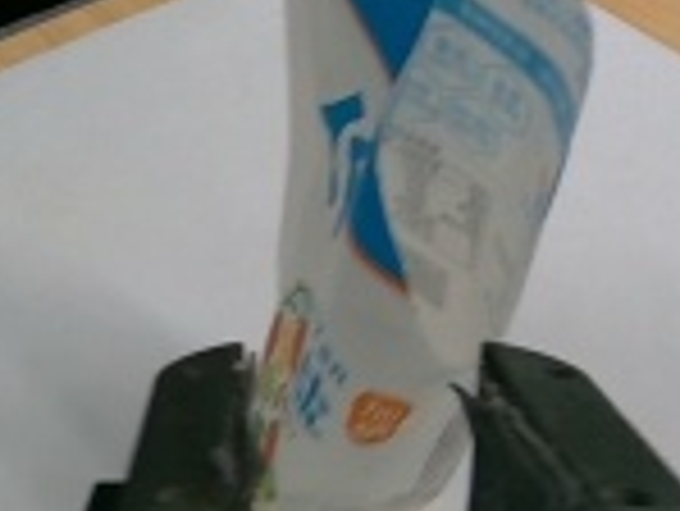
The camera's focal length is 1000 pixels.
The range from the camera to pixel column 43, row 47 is 44 cm.
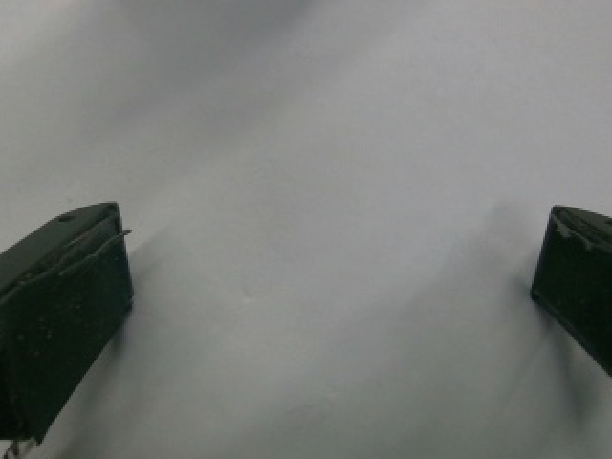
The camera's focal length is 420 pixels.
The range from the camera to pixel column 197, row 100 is 12 cm.
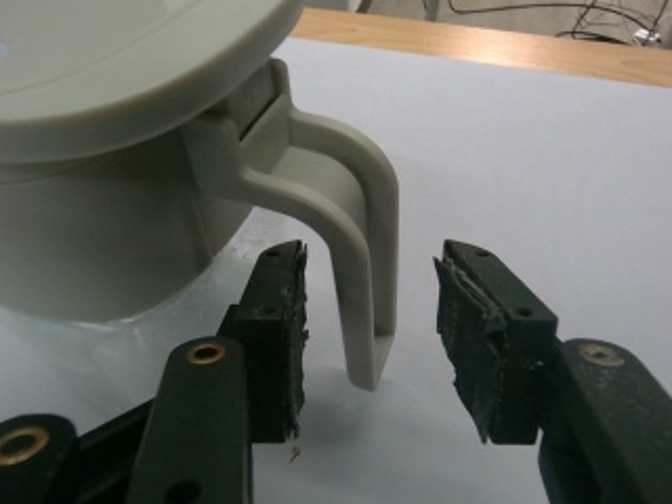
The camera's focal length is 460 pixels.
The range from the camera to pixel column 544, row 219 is 20 cm.
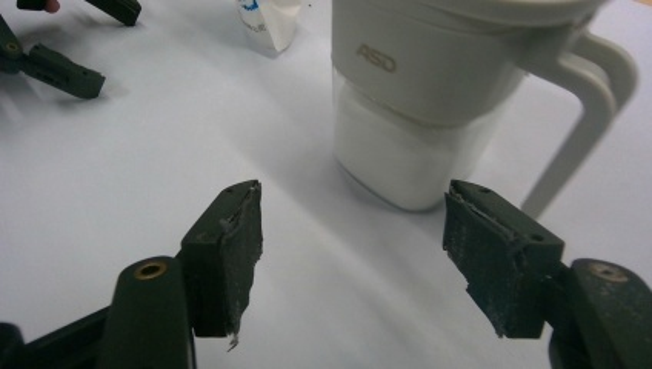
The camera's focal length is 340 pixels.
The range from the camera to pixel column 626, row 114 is 21 cm.
